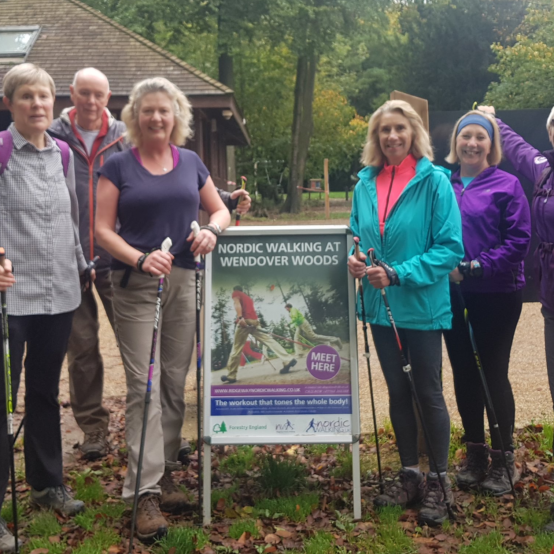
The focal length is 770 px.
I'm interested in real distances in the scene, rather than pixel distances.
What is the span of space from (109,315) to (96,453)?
0.88m

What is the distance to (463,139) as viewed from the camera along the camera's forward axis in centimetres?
420

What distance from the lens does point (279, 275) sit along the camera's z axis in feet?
13.5

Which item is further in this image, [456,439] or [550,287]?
[456,439]

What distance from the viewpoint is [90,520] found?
3924 millimetres

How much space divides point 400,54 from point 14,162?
3681 centimetres

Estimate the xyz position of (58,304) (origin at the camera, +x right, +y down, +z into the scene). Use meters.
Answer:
(-1.06, 0.13, 3.73)

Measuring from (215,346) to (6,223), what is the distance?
4.07 ft

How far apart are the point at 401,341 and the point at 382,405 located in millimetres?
2176

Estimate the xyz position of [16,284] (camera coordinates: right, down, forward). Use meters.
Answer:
(-1.23, 0.04, 3.61)

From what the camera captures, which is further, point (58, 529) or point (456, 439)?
point (456, 439)

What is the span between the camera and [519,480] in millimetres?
4450

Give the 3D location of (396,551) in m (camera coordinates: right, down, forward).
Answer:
(0.55, 1.27, 3.67)

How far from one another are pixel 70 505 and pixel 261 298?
1.47 metres

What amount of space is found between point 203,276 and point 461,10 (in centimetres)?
3503

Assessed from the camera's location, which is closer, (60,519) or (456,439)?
(60,519)

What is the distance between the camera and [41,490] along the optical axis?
4.12 meters

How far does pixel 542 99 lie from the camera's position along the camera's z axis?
2475 cm

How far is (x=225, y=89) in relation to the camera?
48.2 ft

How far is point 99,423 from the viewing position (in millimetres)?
4970

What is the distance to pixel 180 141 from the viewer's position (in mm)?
3937
